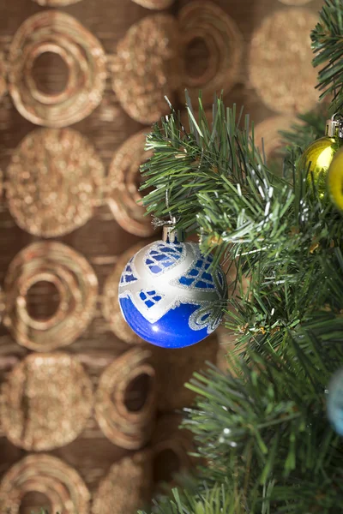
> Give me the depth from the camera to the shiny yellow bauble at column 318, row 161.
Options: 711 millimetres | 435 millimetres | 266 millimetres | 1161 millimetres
435 millimetres
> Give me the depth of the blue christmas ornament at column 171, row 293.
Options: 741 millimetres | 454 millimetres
454 millimetres
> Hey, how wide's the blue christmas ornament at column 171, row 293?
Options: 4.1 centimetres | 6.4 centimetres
6.4 centimetres
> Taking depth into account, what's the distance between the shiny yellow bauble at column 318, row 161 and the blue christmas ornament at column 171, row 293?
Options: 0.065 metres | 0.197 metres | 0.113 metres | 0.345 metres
0.113 metres
